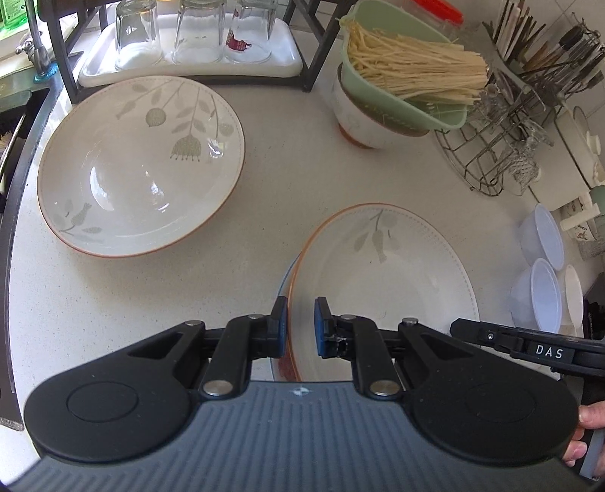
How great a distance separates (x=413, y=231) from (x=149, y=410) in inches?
9.00

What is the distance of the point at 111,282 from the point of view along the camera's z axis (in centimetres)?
18.1

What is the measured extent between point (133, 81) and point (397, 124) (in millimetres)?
260

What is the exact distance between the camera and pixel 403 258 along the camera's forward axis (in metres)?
0.242

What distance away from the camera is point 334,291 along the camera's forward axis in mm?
211

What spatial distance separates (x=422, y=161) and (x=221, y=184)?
25.8cm

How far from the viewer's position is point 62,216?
0.161 meters

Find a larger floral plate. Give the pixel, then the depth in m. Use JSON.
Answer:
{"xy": [139, 166], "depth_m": 0.218}

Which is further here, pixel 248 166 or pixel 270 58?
pixel 270 58

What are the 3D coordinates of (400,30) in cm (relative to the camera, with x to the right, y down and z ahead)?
(10.5, -22.1, 23.0)

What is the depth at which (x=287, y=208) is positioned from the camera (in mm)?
250

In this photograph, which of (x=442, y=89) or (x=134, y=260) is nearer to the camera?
(x=134, y=260)

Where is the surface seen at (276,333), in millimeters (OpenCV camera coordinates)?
(-9, 35, 99)

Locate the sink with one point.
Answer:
[14, 125]

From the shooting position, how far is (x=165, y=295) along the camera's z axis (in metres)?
0.192

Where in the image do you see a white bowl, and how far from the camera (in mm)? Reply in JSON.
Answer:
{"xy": [359, 117], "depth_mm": 241}

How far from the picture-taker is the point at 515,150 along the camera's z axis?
12.16 inches

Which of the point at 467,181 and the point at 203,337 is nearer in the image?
the point at 203,337

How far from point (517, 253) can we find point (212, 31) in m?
0.530

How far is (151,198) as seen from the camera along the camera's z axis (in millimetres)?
213
